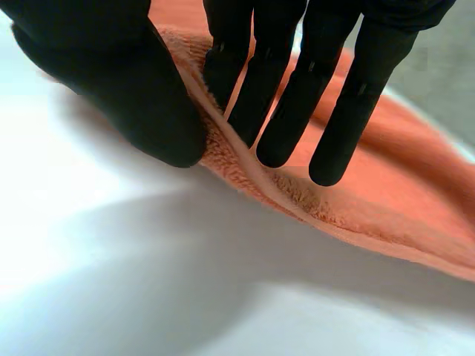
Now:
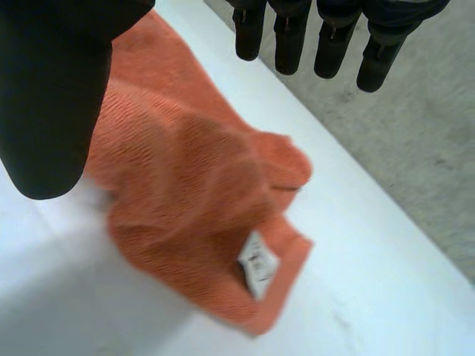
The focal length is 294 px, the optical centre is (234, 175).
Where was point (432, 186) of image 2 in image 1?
out of view
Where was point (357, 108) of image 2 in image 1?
out of view
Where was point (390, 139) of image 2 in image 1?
out of view
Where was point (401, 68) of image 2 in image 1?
out of view
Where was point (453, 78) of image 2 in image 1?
out of view
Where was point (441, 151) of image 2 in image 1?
out of view
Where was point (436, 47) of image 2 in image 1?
out of view
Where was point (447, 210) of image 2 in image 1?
out of view
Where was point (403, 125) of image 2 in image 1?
out of view
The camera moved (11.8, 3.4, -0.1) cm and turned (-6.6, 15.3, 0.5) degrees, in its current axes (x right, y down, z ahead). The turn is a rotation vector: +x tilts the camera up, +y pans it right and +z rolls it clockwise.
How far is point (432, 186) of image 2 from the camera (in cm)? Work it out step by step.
In image 1: out of view, so can't triangulate
Depth ≈ 49.1 cm
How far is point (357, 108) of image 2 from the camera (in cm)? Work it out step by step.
In image 1: out of view, so can't triangulate
Depth ≈ 54.0 cm
